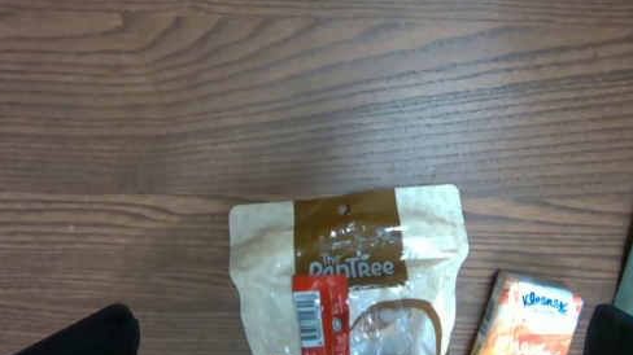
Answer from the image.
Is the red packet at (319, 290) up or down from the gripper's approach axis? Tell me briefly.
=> Go down.
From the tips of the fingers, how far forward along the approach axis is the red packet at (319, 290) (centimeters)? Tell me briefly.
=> 12.8 cm or so.
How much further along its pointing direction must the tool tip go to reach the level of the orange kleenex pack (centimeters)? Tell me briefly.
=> Roughly 12.9 cm.
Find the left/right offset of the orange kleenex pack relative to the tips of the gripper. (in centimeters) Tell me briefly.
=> About 11.2 cm right, I think.
